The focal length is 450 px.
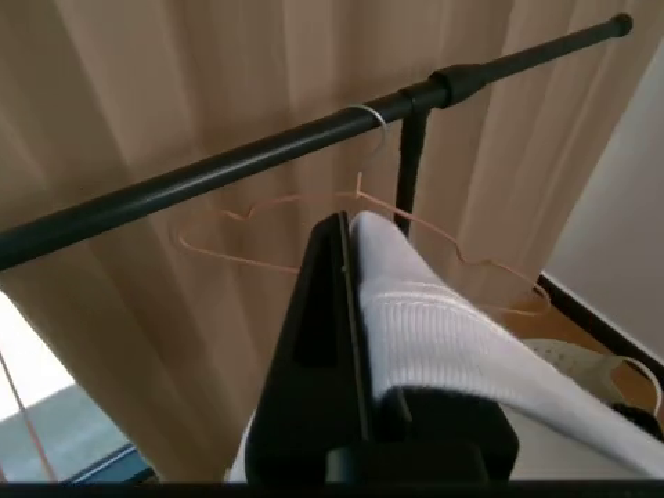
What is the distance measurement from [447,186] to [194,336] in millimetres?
581

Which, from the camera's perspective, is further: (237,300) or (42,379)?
(42,379)

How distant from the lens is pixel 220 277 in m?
0.764

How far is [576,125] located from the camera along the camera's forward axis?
3.690ft

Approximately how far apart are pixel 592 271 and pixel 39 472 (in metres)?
1.783

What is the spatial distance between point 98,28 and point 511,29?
0.617 meters

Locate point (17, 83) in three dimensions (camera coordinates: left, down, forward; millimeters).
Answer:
(321, -169, 450)

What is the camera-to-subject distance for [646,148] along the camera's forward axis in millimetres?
1238

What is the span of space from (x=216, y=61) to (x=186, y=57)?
3.7cm

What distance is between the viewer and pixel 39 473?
118.6 centimetres

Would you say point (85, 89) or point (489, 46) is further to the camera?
point (489, 46)

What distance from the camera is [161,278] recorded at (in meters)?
0.683

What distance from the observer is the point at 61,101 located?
0.475 meters

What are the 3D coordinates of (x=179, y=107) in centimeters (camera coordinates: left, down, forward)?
(18.7, -17.3, 54.7)

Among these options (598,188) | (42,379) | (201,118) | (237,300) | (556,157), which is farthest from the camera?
(598,188)

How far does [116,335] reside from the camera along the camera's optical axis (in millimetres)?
721

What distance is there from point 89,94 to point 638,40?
113.5 cm

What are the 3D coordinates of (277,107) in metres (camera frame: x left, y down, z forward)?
(0.073, -0.188, 0.600)

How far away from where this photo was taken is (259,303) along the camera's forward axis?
88.8 centimetres

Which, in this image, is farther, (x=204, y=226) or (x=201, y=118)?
(x=204, y=226)

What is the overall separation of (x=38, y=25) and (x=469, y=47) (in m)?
0.599

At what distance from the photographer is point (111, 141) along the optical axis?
1.699ft

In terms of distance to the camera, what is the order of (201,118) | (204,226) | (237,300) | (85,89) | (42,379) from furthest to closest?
(42,379), (237,300), (204,226), (201,118), (85,89)
